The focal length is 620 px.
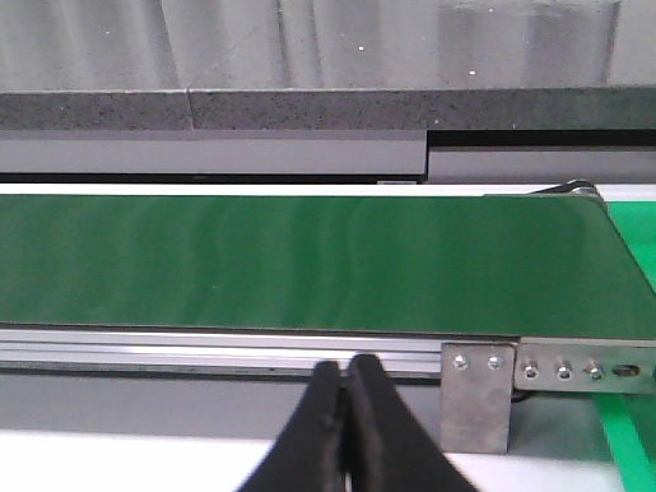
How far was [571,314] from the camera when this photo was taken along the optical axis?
303 millimetres

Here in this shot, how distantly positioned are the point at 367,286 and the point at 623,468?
0.146 meters

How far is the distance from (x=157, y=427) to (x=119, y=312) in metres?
0.073

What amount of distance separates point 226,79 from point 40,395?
0.339 m

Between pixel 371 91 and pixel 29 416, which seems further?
pixel 371 91

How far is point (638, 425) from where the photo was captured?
325 mm

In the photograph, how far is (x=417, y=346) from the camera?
0.976ft

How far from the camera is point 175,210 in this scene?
16.81 inches

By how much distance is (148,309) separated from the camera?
331 millimetres

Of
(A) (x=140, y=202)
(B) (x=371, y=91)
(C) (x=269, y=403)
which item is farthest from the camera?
(B) (x=371, y=91)

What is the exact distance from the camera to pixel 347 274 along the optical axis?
34.7 cm

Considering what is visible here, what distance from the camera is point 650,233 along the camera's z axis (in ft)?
1.540

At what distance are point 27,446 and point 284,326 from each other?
0.534ft

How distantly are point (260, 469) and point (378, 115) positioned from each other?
507 mm

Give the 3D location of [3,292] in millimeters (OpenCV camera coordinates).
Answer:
(-180, 26, 356)

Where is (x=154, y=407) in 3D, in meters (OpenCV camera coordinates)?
(-0.100, 0.094, 0.370)

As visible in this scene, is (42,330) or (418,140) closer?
(42,330)

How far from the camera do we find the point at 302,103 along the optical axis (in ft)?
1.855

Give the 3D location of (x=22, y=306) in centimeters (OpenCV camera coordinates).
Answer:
(-16.3, 3.2, 34.2)

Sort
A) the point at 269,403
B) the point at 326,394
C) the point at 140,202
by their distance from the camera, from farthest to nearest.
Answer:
the point at 140,202
the point at 269,403
the point at 326,394

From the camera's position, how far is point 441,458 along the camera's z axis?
0.081 metres

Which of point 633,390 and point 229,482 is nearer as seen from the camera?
point 633,390

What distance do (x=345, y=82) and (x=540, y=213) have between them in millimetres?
254
